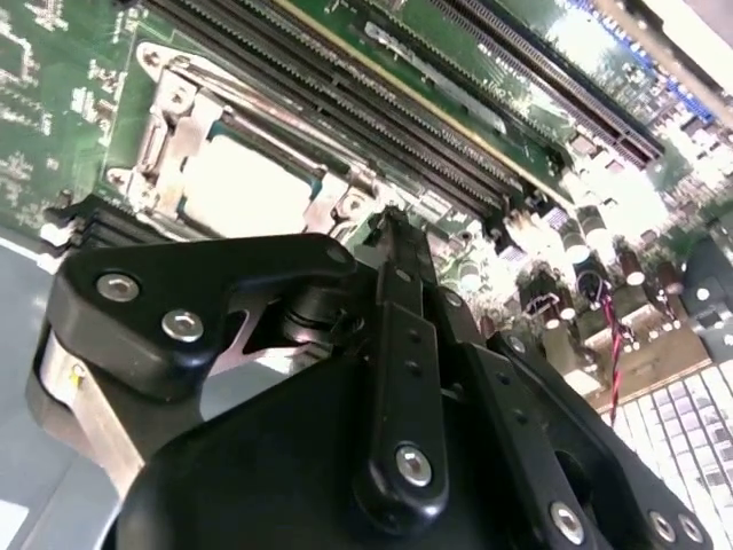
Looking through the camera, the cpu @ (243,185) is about 6.5 in away.
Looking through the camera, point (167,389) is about 2.8 in away.
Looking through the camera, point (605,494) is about 3.5 in away.
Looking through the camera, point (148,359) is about 2.7 in away.
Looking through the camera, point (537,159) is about 5.3 in away.
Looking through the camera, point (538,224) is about 6.0 in away.
